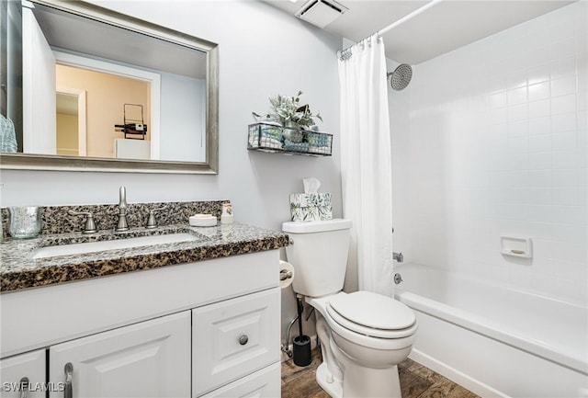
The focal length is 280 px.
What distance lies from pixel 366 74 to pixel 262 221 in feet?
3.69

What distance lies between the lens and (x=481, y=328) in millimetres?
1398

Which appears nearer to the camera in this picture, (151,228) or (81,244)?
(81,244)

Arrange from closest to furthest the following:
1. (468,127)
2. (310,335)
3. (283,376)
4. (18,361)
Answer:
(18,361)
(283,376)
(310,335)
(468,127)

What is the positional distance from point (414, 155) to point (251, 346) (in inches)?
87.5

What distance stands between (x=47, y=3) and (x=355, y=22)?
162 cm

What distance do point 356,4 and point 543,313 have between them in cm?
222

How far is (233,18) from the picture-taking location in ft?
5.02

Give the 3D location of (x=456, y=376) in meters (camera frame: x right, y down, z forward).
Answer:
(0.87, 0.95, 1.50)

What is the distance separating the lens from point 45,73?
1.09m

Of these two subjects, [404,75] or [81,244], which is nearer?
[81,244]

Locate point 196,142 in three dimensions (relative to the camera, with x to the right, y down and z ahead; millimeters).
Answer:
(-492, -282, 1408)

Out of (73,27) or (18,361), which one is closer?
(18,361)

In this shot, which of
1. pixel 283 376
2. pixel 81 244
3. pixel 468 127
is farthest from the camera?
pixel 468 127

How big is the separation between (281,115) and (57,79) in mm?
976

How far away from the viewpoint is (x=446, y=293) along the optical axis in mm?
2213

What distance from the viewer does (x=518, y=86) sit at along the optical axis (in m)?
1.92

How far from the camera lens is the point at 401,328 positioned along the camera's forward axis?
3.76 ft

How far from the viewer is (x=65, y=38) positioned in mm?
1124

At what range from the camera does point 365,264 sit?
176 cm

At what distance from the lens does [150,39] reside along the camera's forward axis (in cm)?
130

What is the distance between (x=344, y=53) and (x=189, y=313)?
1844 mm

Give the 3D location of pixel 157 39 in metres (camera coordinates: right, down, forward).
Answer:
(-0.64, -0.75, 1.31)
